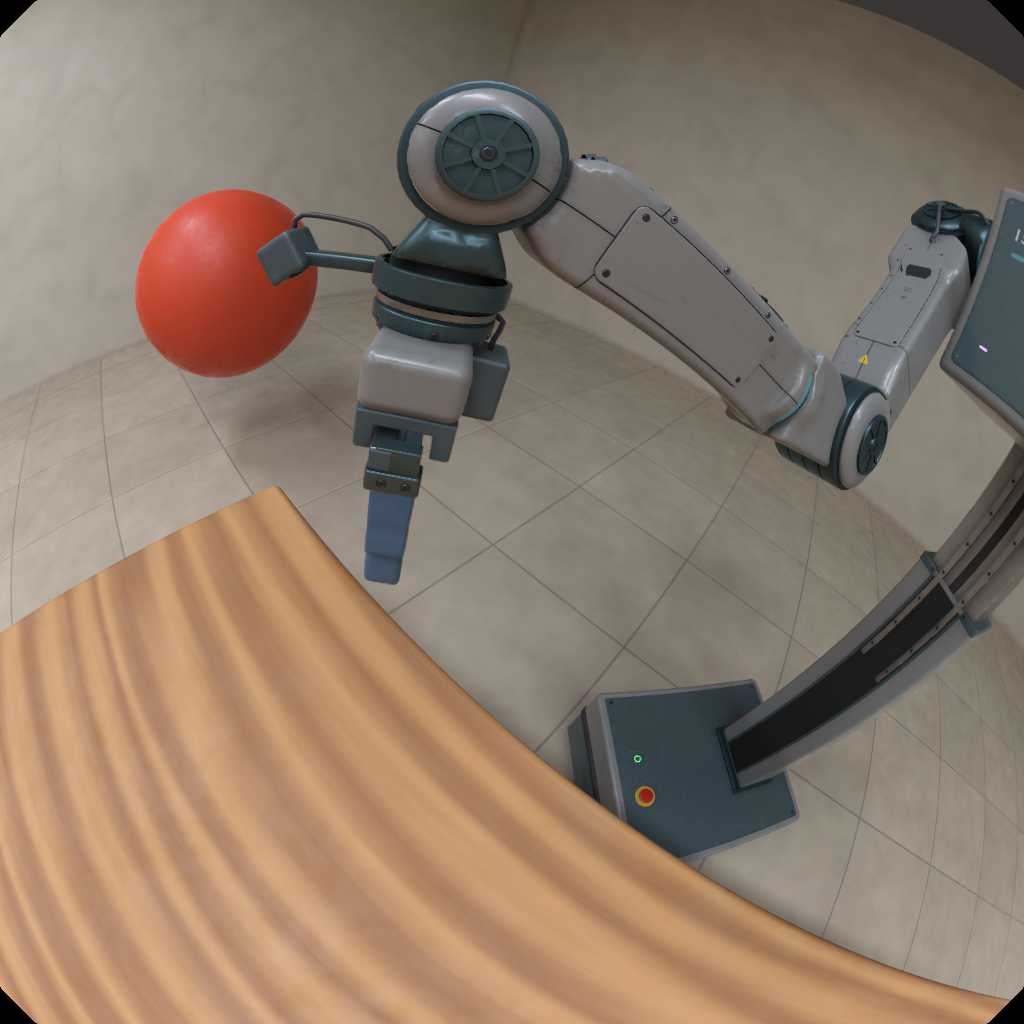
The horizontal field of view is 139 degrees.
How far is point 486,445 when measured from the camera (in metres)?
2.045

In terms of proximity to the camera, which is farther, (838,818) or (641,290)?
(838,818)

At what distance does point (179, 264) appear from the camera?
0.822 meters

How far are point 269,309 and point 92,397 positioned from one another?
2.043 m

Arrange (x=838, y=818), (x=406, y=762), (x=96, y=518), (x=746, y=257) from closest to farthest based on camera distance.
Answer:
(x=406, y=762) < (x=838, y=818) < (x=96, y=518) < (x=746, y=257)

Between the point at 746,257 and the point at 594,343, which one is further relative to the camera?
the point at 594,343

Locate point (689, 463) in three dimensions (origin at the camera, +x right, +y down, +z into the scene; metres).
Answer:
(1.074, -0.294, 2.385)

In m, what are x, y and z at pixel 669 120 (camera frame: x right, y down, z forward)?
(1.424, -3.540, 2.440)

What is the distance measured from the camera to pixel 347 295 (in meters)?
3.698

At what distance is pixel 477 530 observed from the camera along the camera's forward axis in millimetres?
1594

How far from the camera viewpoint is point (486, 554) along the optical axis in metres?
1.512

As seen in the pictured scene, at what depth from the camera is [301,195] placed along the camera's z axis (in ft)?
8.695

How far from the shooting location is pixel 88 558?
101.0 cm

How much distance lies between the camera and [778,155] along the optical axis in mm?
2064

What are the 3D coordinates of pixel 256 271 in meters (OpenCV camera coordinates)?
(-0.788, -0.742, 0.984)

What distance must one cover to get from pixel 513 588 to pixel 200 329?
1.357m

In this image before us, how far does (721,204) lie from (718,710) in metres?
3.804

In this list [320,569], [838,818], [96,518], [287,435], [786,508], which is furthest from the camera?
[786,508]

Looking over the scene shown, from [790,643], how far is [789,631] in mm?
69

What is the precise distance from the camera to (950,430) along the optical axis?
2058 mm

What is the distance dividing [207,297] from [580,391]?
235.4cm

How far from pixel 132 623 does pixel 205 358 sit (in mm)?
1236
